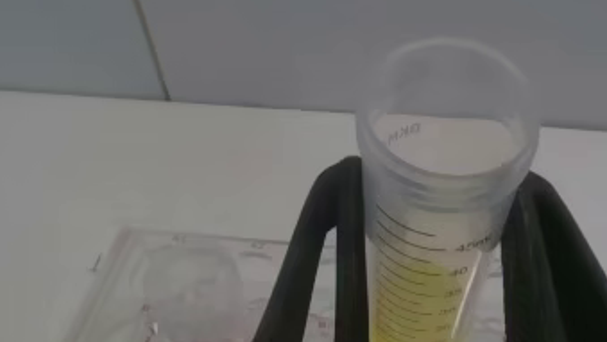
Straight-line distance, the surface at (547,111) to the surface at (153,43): 28.2 cm.
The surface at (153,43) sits 42.9 cm from the camera.
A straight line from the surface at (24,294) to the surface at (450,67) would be 30.6 cm long.
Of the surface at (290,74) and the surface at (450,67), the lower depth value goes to the surface at (450,67).
